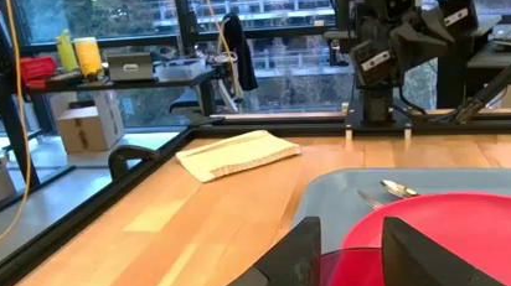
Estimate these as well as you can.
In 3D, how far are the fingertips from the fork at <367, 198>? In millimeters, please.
About 434 mm straight-line.

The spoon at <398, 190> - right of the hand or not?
Yes

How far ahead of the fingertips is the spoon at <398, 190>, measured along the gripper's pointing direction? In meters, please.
Roughly 0.395 m.

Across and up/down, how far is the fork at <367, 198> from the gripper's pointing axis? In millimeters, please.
To line the gripper up with the fork at <367, 198> in its own frame, it should move 62 mm to the right and 173 mm down.

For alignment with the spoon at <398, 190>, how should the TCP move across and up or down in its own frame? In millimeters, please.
It's 103 mm to the right and 161 mm down.

